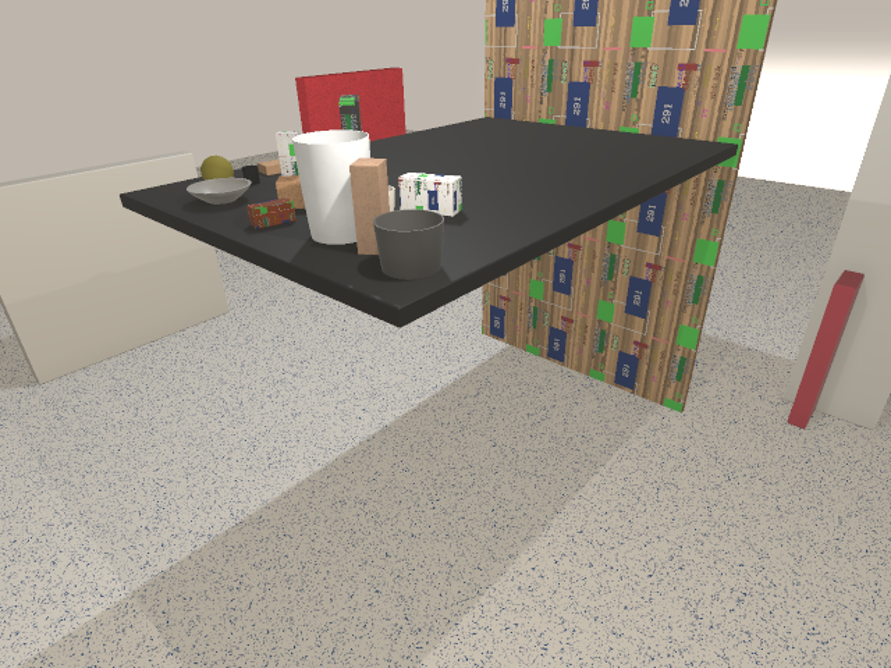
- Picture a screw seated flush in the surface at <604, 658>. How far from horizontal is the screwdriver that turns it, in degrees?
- about 90°
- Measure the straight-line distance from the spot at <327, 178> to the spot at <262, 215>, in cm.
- about 19 centimeters
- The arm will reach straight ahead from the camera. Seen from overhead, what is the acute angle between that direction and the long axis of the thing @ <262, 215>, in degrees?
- about 55°
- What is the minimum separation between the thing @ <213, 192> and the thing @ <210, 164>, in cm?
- about 2 centimeters
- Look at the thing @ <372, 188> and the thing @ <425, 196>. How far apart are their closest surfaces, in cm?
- about 17 centimeters
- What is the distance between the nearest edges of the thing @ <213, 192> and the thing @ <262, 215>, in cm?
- about 13 centimeters
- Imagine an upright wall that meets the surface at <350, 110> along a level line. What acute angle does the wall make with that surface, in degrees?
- about 1°
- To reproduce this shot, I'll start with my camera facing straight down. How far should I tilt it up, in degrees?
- about 61°
